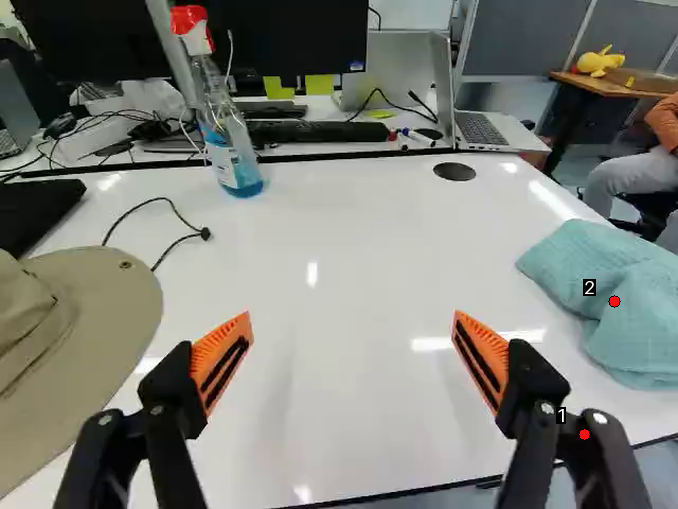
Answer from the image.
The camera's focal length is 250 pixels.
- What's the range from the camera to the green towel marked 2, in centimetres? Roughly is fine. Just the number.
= 24
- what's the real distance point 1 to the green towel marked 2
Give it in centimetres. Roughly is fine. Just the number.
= 22
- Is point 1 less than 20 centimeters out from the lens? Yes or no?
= yes
